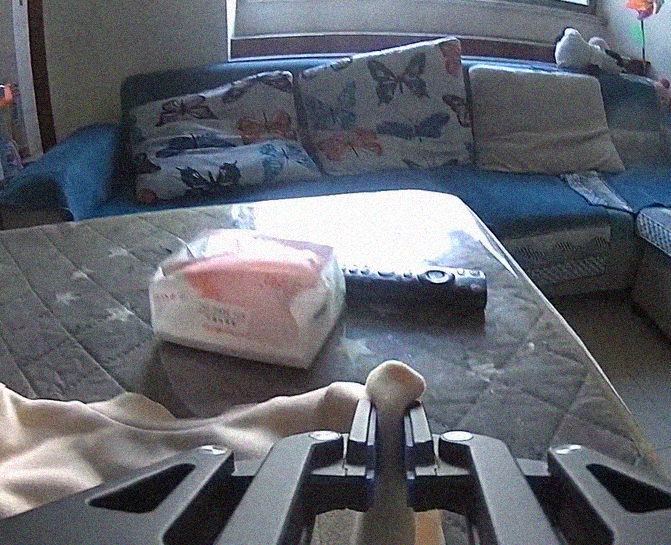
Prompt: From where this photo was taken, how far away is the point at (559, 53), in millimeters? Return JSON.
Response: {"value_mm": 1954}

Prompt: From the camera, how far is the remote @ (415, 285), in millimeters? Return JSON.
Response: {"value_mm": 386}

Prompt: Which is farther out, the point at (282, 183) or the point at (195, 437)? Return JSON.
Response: {"value": "point at (282, 183)"}

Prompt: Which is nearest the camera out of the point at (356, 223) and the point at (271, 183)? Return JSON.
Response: {"value": "point at (356, 223)"}

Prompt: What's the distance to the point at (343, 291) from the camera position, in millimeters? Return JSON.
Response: {"value_mm": 366}

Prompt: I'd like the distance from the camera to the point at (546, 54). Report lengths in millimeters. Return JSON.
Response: {"value_mm": 2151}

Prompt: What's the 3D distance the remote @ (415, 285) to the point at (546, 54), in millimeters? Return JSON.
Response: {"value_mm": 2272}

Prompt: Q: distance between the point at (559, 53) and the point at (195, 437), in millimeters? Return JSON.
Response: {"value_mm": 2283}

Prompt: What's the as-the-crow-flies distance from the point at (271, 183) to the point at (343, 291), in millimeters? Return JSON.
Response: {"value_mm": 1276}

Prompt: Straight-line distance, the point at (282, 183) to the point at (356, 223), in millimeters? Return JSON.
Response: {"value_mm": 1115}

